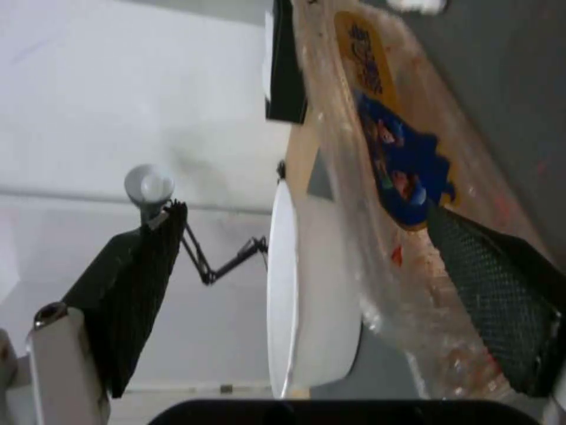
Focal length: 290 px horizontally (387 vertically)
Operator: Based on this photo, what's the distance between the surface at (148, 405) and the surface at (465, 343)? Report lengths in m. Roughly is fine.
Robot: 1.11 meters
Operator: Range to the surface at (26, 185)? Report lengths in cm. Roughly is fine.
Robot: 96 centimeters
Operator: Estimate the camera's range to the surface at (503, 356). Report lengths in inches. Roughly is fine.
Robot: 3 inches
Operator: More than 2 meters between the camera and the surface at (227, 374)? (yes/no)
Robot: no
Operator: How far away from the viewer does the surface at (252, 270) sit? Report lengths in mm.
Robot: 1268 millimeters
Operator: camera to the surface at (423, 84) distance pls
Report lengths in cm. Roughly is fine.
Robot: 21 centimeters
